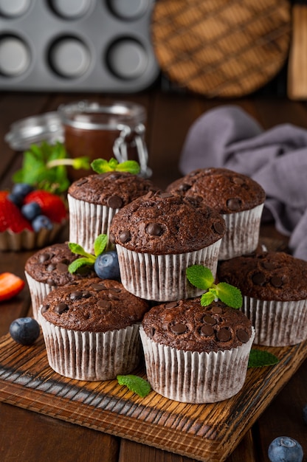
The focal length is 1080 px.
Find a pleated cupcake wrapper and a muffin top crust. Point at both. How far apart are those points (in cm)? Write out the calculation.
Pleated cupcake wrapper: at (195, 372), depth ≈ 65.7 cm
Muffin top crust: at (166, 224), depth ≈ 66.9 cm
Gap in the image plane ≈ 9.2 cm
Depth gap = 66.9 - 65.7 = 1.2 cm
Distance = sqrt(gap in the image plane^2 + depth gap^2) = sqrt(9.2^2 + 1.2^2) = 9.3 cm
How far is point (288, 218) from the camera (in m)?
0.939
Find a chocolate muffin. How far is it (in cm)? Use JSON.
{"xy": [196, 350], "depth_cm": 65.1}
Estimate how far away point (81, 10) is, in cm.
139.4
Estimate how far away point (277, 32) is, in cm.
138.0
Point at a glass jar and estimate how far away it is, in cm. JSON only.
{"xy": [105, 132], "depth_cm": 99.8}
